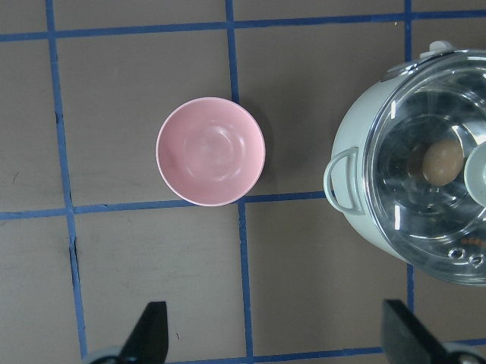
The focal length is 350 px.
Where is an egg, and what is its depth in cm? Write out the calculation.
Position in the image: (443, 162)
Endpoints: (443, 139), (443, 185)
Size in pixels = 185 - 139 = 46 px
Real size ≈ 5.6 cm
Depth = focal length · real size / size in pixels = 350 · 5.6 / 46 = 42.6 cm
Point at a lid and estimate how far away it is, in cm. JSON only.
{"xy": [427, 134], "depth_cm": 44.4}
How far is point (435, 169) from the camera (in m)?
0.427
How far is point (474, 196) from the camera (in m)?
0.331
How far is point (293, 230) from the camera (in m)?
0.499
